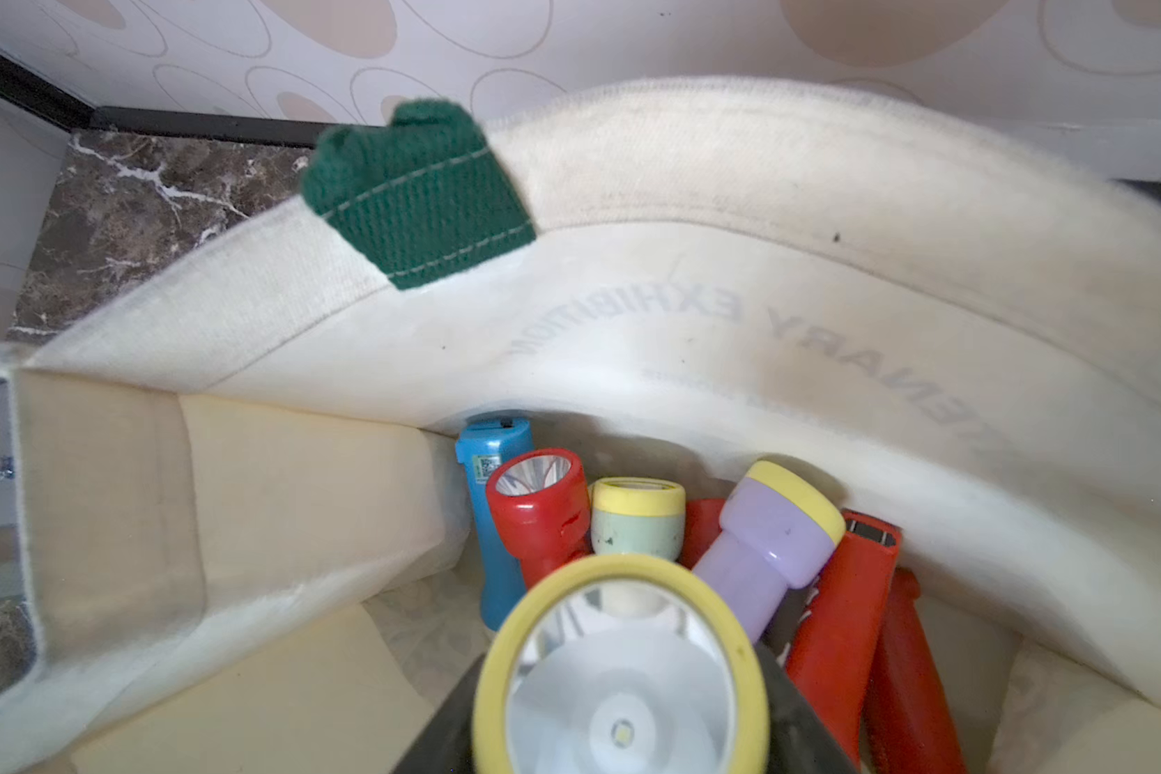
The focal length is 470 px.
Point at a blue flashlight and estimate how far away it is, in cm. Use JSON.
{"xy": [495, 438], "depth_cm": 23.1}
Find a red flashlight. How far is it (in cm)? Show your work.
Pixel: (536, 485)
Edge pixels: (498, 534), (588, 493)
Span in pixels = √((588 − 498)² + (534 − 493)²) = 99 px
Physical span ≈ 4.4 cm
Distance = focal length × physical span ÷ span in pixels = 470 × 4.4 ÷ 99 = 20.9 cm
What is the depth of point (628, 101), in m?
0.083
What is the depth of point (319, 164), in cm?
8.7
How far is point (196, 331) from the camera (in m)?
0.104
